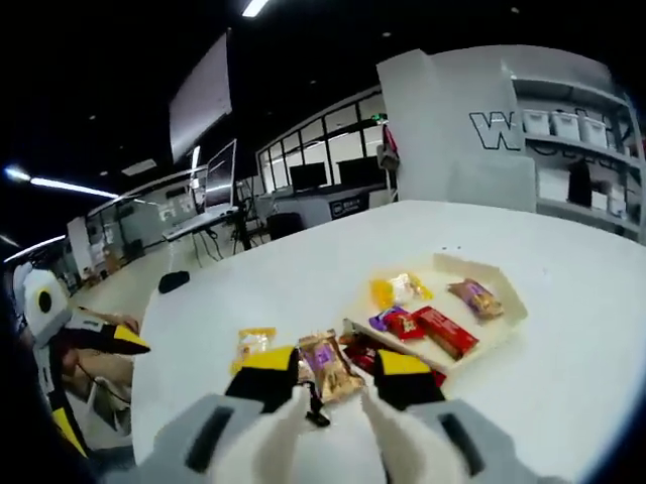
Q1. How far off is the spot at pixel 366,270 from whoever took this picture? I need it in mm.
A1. 377 millimetres, roughly.

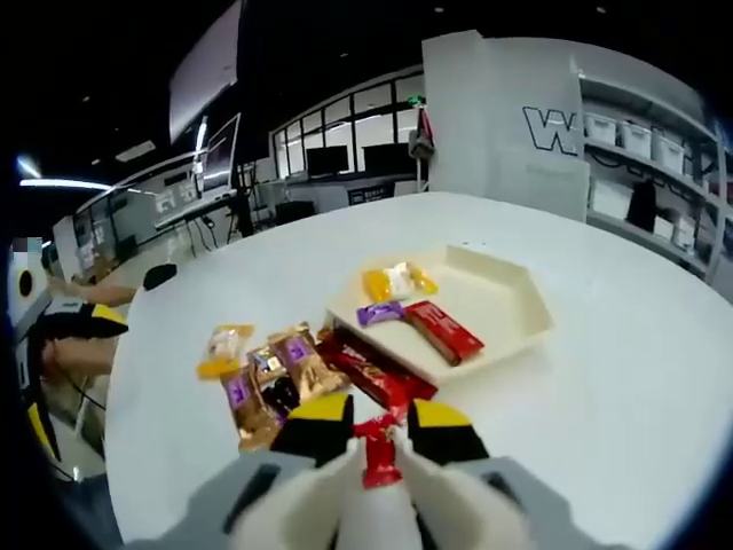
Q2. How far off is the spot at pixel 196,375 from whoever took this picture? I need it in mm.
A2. 170 millimetres, roughly.

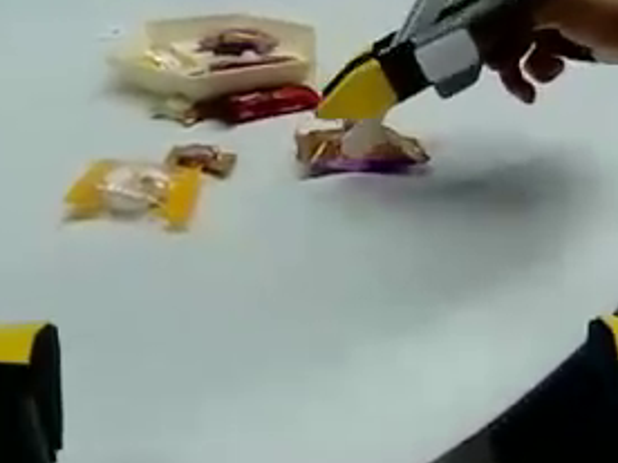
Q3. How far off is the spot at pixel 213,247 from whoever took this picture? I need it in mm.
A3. 238 millimetres, roughly.

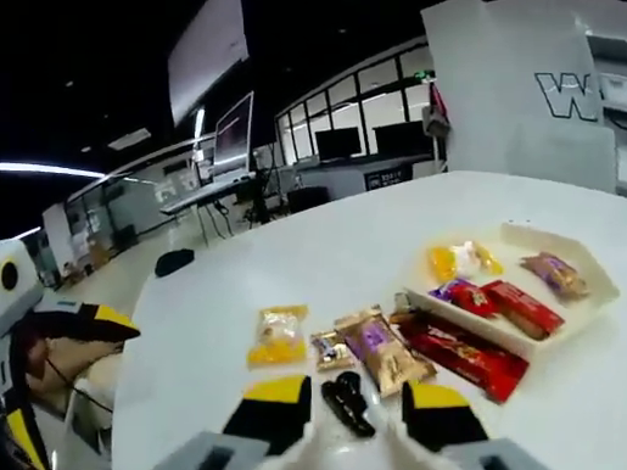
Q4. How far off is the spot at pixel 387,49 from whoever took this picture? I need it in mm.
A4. 2892 millimetres, roughly.

